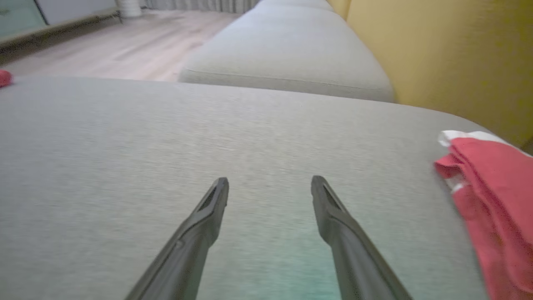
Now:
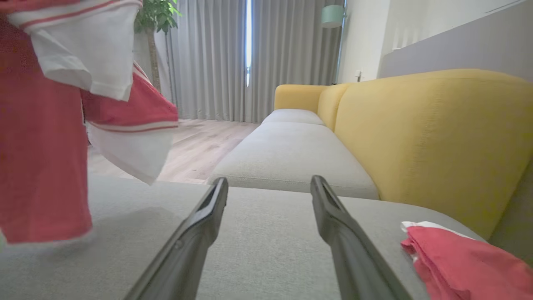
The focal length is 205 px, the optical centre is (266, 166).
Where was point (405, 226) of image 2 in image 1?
[447, 137]
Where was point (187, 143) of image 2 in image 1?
[164, 41]
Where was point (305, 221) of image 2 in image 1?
[296, 129]
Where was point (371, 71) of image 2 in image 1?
out of view
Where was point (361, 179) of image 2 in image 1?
[375, 78]
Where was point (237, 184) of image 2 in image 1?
[213, 83]
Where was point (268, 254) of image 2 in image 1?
[233, 177]
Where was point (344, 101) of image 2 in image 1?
out of view
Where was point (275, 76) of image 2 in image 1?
out of view
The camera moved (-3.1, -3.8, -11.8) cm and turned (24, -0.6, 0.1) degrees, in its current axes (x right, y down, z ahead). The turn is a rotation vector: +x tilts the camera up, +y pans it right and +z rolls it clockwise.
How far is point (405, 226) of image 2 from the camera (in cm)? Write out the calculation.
Same point in image 1: (447, 137)
Lens distortion: small
With the camera's turn undone = (447, 137) rotated by (-24, 0.6, -0.1) degrees = (456, 224)
Disparity in x = 456 - 405 = 51 px
Pixels from centre = 456 - 266 = 190 px
Depth = (focal length * move right - pixels from centre * move ahead) / disparity = (205 * (-3.1) - 190 * (-11.8)) / 51 = (-635.5 - (-2242)) / 51 = 1606.5 / 51 = 31.5 cm
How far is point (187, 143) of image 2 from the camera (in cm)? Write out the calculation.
Same point in image 1: (164, 41)
Lens distortion: small
With the camera's turn undone = (164, 41) rotated by (-24, 0.6, -0.1) degrees = (180, 140)
Disparity in x = 180 - 187 = -7 px, too small to triangulate
Estimated depth ≈ 227.5 cm
